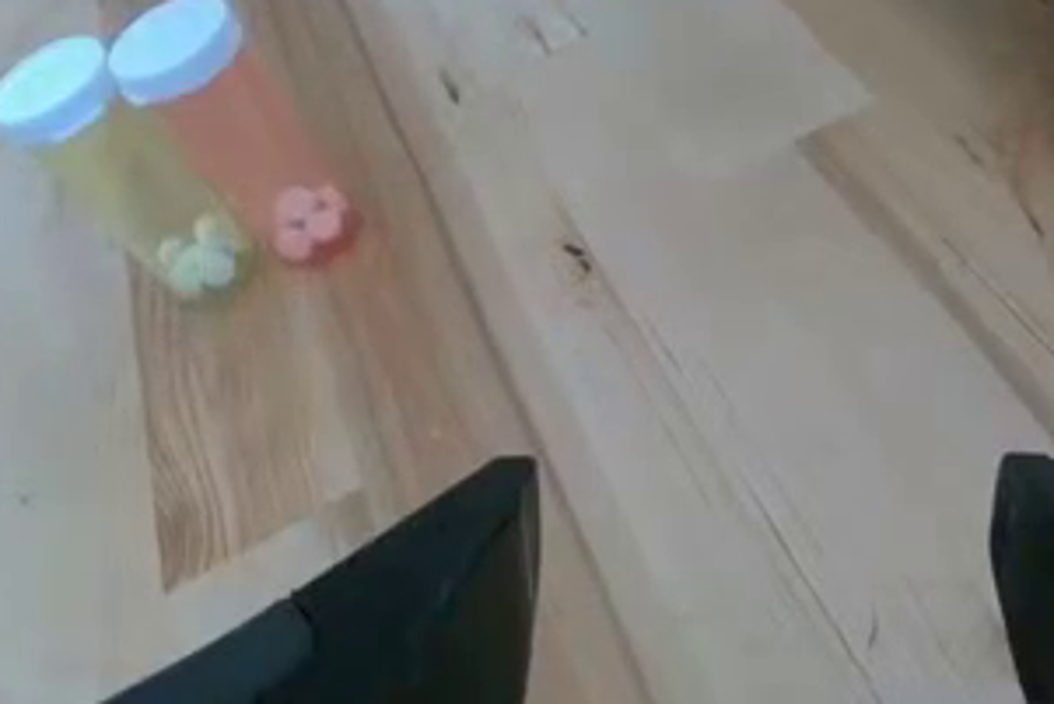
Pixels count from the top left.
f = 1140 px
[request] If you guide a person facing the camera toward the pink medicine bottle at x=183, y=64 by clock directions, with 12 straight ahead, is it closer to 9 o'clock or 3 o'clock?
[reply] 3 o'clock
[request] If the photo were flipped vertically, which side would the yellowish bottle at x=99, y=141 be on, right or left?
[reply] left
